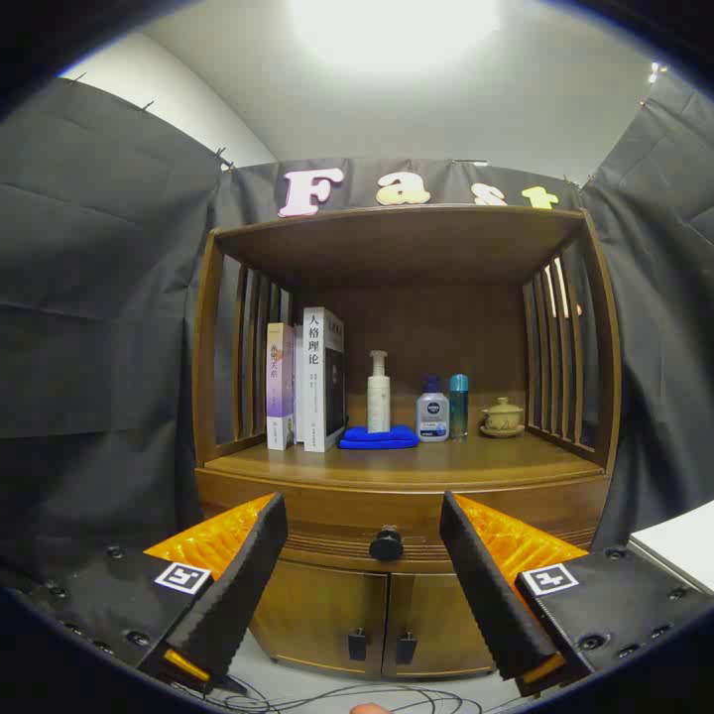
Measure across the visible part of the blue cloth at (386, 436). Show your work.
Real span ≈ 12.6 cm
Edge pixels: (340, 439), (415, 435)
Span in pixels = √((415 − 340)² + (439 − 435)²) = 75 px
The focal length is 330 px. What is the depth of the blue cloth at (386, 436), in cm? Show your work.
Depth = focal length × real span ÷ span in pixels = 330 × 12.6 ÷ 75 = 55.4 cm
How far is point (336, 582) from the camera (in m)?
0.327
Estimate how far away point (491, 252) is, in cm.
48.7
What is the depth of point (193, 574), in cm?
6.4
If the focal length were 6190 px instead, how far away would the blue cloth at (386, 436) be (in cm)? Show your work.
Depth = focal length × real span ÷ span in pixels = 6190 × 12.6 ÷ 75 = 1039.9 cm
